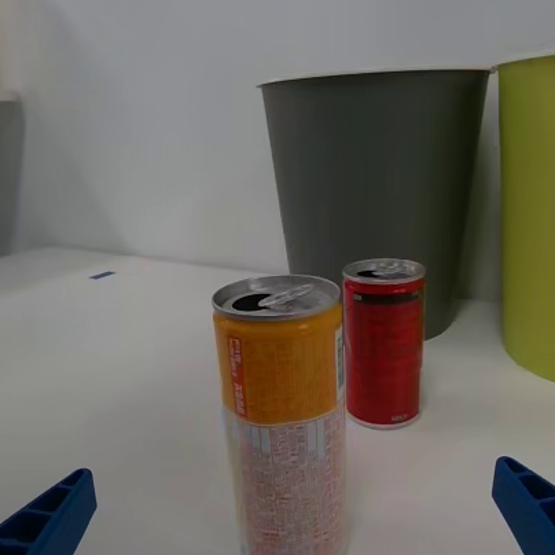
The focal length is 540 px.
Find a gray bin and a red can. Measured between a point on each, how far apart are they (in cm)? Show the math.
Gray bin: at (385, 164), depth: about 41.8 cm
Red can: at (385, 311), depth: about 33.2 cm
Difference across the image: about 11.7 cm
Depth difference = 41.8 - 33.2 = 8.6 cm
Total distance = sqrt(difference across the image^2 + depth difference^2) = sqrt(11.7^2 + 8.6^2) = 14.5 cm
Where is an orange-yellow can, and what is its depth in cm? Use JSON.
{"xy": [279, 356], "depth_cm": 20.2}
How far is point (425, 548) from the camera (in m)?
0.263
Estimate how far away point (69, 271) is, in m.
0.813
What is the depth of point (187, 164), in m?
0.764
